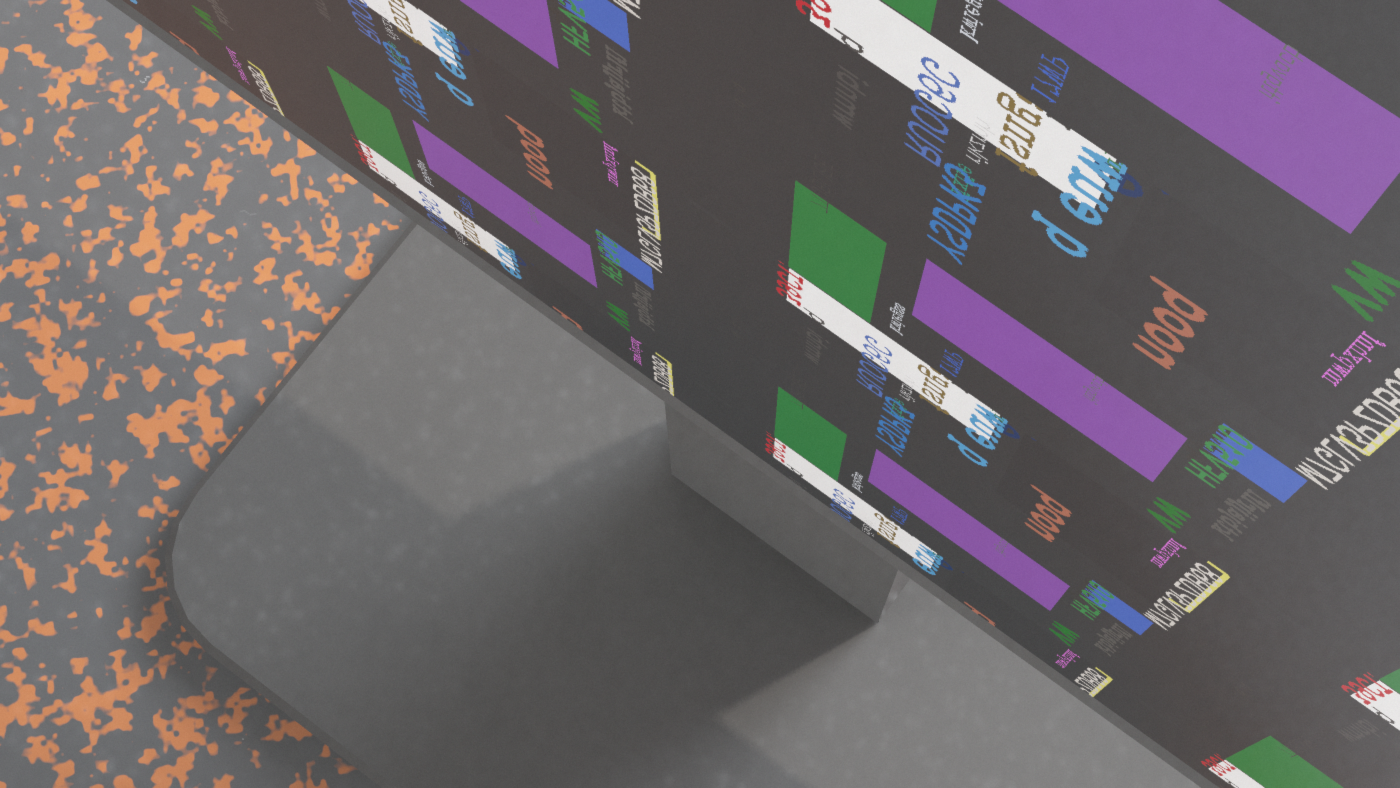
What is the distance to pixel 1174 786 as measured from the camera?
18.84 inches

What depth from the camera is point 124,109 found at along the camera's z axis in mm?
532

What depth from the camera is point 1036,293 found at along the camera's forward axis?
8.99 inches

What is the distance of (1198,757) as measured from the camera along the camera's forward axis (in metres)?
0.352

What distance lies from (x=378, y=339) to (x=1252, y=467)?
305 millimetres

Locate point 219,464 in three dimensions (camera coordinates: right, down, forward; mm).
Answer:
(-105, 15, 499)

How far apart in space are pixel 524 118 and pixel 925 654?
223mm

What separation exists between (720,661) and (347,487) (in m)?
0.090

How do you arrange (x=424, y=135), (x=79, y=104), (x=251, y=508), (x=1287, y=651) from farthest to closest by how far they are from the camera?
(x=79, y=104) → (x=251, y=508) → (x=424, y=135) → (x=1287, y=651)

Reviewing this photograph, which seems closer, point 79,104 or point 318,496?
point 318,496

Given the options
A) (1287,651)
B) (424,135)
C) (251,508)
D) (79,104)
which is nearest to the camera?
(1287,651)

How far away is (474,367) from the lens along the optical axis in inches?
19.85

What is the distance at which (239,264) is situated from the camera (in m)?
0.522

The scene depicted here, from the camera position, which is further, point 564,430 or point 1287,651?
point 564,430

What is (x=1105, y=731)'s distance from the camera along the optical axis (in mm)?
482

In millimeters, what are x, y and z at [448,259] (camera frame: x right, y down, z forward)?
(-56, -30, 511)

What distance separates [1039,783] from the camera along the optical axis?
18.86 inches

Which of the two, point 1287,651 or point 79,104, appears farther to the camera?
point 79,104

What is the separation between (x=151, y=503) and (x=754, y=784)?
148 mm

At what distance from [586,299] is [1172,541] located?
122 millimetres

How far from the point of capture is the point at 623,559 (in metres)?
0.493

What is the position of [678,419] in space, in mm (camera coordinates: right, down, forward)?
(-4, 5, 444)

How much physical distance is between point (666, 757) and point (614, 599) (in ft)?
0.117
